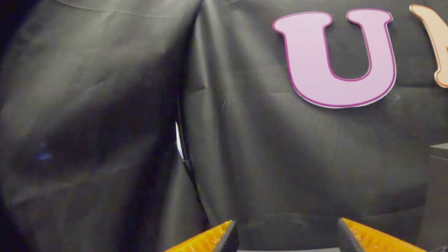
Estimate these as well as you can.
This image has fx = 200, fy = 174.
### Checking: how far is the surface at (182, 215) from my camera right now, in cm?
about 41.5 centimeters

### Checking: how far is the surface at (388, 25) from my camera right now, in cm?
about 31.3 centimeters

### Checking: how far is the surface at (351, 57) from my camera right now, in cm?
about 37.3 centimeters

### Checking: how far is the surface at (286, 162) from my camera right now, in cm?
about 46.0 centimeters

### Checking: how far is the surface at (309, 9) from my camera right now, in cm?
about 40.8 centimeters

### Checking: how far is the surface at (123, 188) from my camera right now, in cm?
about 31.2 centimeters

